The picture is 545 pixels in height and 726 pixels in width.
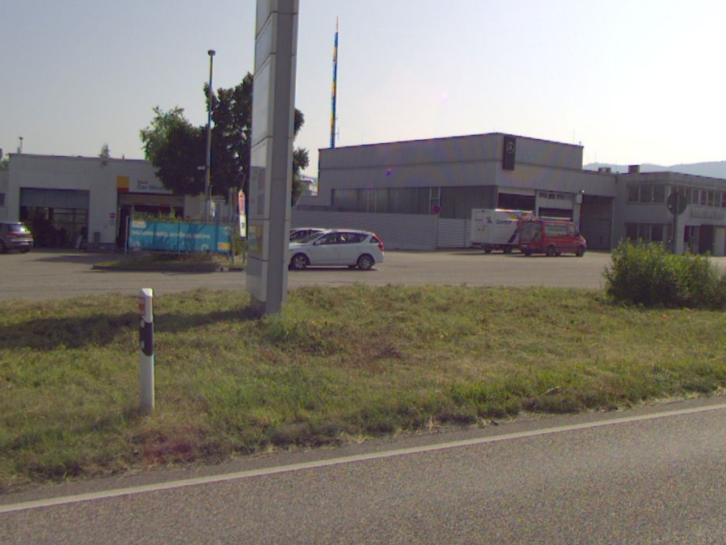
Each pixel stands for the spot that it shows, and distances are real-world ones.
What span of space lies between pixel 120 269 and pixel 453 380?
20796mm

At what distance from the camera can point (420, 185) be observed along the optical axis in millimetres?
66960

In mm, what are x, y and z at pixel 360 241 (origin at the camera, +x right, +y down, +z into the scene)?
(-109, -1146, 31339)

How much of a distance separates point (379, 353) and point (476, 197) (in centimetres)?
5419

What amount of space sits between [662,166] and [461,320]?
2386 inches

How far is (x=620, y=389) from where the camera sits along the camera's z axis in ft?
27.7

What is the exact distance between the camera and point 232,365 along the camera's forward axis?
8222 millimetres

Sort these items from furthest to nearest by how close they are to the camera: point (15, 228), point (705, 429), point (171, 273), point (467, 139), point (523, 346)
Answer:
point (467, 139), point (15, 228), point (171, 273), point (523, 346), point (705, 429)

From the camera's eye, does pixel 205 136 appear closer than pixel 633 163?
Yes

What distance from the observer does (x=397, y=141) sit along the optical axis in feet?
226

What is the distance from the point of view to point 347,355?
9.26 meters

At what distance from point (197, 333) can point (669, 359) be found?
5595mm

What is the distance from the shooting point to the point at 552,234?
52337 mm

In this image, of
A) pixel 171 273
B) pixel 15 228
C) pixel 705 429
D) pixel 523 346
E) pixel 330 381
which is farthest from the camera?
pixel 15 228

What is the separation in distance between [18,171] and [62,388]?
3921 centimetres

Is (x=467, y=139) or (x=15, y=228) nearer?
(x=15, y=228)

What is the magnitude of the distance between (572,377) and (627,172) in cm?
6515

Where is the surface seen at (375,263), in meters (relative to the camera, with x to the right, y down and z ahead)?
(0.49, -0.35, 32.42)

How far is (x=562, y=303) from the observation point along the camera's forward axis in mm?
15354

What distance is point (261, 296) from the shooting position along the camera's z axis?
12.3 m

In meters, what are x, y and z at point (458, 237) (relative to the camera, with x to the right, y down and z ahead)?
(7.00, -2.47, 59.21)

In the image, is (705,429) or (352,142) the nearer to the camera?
(705,429)

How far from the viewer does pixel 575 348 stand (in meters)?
10.5
